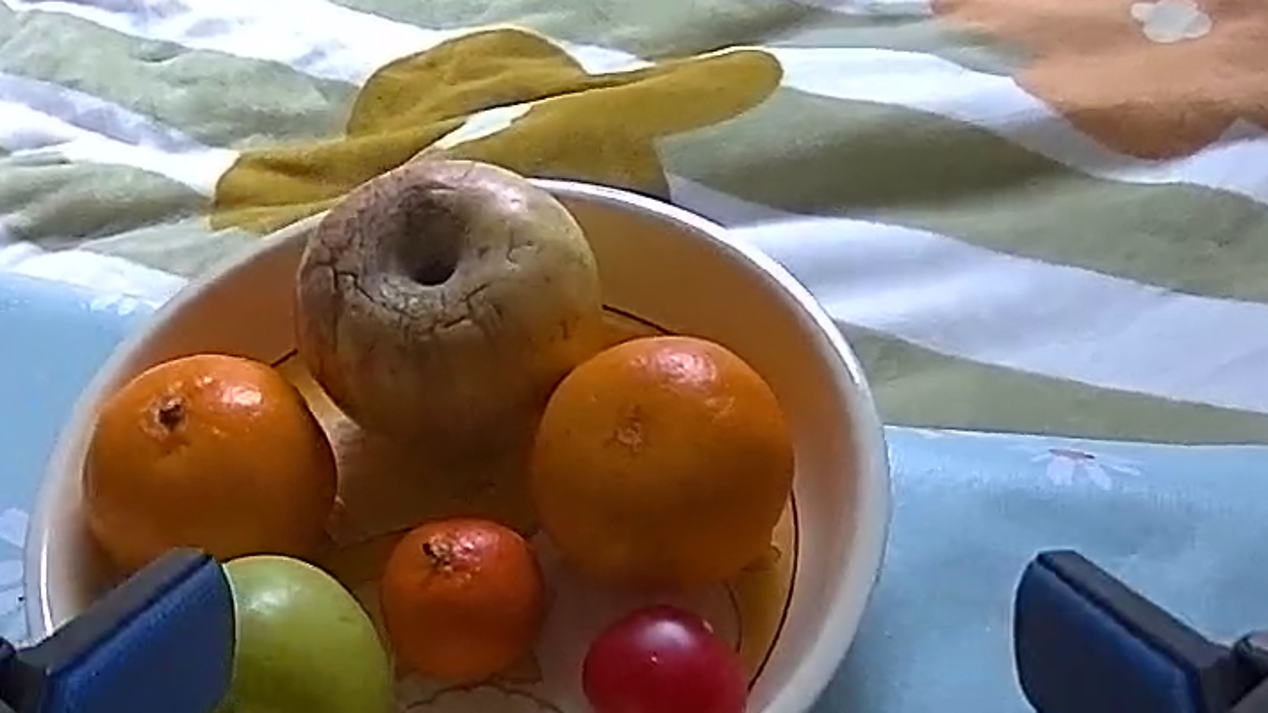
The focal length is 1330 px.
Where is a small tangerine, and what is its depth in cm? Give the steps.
Location: (459, 596)
Opposite edges: (461, 517), (461, 687)
Span in pixels = 687 - 517 = 170 px
Physical span ~ 3.7 cm
Depth = focal length * physical span / span in pixels = 1330 * 3.7 / 170 = 28.9 cm
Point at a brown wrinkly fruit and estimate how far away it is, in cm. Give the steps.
Location: (448, 296)
Opposite edges: (357, 426), (532, 183)
Span in pixels = sqrt((532 - 357)**2 + (426 - 183)**2) = 299 px
Physical span ~ 7.0 cm
Depth = focal length * physical span / span in pixels = 1330 * 7.0 / 299 = 31.1 cm
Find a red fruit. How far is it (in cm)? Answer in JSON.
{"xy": [660, 676], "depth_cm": 25.8}
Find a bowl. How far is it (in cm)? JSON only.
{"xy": [842, 385], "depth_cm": 30.1}
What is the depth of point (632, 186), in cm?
66.7
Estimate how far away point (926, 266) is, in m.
0.624
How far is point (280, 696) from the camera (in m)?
0.242
